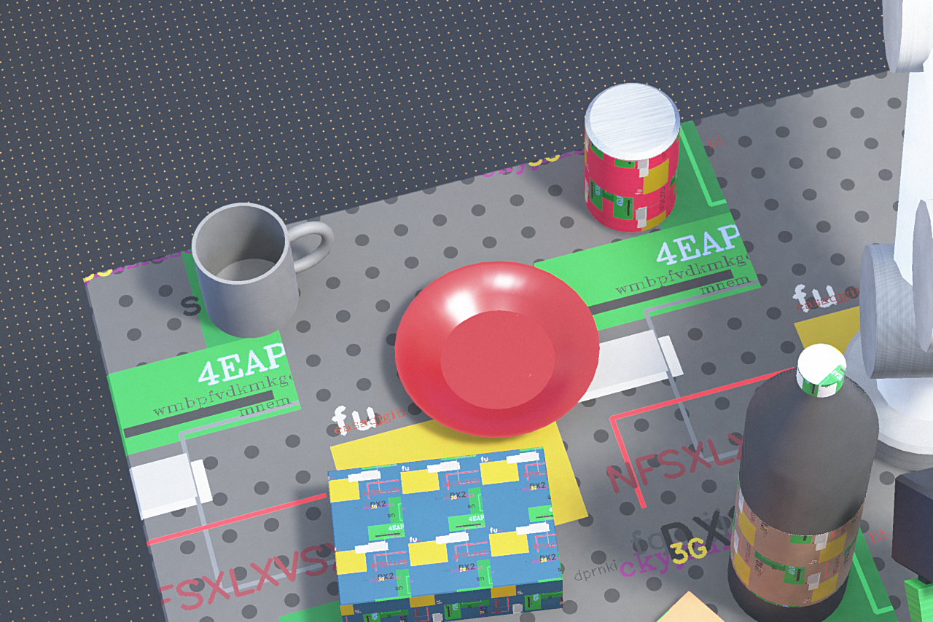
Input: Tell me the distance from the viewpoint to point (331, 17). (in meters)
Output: 3.02
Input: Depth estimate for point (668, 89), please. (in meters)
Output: 2.95
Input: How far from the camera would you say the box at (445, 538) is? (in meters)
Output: 1.83
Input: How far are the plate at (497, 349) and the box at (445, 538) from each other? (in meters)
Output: 0.20
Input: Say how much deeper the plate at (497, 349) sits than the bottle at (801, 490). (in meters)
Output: 0.32
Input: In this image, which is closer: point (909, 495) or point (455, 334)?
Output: point (909, 495)
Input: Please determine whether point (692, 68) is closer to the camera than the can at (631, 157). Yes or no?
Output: no
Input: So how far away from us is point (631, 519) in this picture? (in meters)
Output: 1.89
